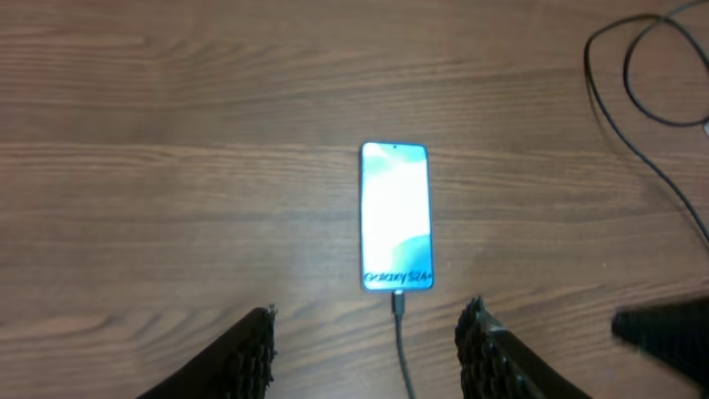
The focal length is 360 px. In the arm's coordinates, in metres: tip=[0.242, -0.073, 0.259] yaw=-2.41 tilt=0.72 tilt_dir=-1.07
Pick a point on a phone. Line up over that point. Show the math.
Phone: pixel (394, 190)
Going straight down, the gripper lands at: (298, 297)
Offset right in the picture ≈ 0.097 m
Offset up in the picture ≈ 0.114 m
Picture right, in the arm's axes = (cos(yaw), sin(yaw)) = (cos(-2.41), sin(-2.41)) = (-0.744, -0.668)
Picture up, in the arm's axes = (-sin(yaw), cos(yaw)) = (0.668, -0.744)
Move = offset right * picture right + offset up * picture up = 0.097 * (-0.744, -0.668) + 0.114 * (0.668, -0.744) = (0.004, -0.150) m
Goal = tip + move = (0.242, -0.073) + (0.004, -0.150) = (0.246, -0.223) m
Distance to move = sqrt(0.004^2 + (-0.150)^2) = 0.150 m
Already lined up (within 0.02 m)? 0.150 >= 0.02, so no
